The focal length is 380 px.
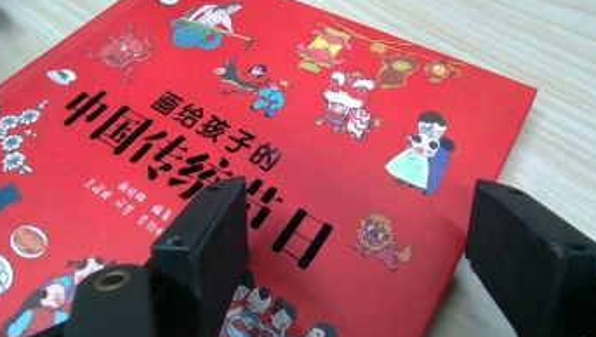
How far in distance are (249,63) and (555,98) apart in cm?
11.9

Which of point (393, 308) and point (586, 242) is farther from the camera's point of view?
point (393, 308)

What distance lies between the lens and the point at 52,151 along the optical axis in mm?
133

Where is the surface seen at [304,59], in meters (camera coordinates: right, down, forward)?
(0.003, -0.042, 0.146)

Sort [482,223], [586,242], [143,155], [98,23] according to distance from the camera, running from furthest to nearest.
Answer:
[98,23]
[143,155]
[482,223]
[586,242]

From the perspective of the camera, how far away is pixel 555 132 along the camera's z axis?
0.132m

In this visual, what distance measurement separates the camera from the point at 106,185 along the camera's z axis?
0.406 feet

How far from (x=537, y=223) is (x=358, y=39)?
0.349 ft

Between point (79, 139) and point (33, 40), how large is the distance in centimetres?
8.4

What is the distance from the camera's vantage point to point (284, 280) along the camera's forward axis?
0.102m

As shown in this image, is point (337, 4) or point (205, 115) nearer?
point (205, 115)

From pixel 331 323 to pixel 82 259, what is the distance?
7.3cm

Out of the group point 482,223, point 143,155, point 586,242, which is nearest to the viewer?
point 586,242

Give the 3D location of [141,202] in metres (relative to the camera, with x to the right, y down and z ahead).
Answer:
(-0.048, 0.010, 0.119)

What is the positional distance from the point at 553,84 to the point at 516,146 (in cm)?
3.7

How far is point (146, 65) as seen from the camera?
0.152 metres

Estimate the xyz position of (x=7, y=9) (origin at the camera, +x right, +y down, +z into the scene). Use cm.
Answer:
(-14.5, -8.0, 19.9)

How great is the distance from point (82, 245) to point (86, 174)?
25 millimetres

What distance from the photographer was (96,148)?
0.433 feet

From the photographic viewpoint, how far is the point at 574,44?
0.154 meters

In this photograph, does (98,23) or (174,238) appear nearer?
(174,238)

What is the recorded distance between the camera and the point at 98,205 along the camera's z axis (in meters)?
0.120

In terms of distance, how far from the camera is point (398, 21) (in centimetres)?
17.0
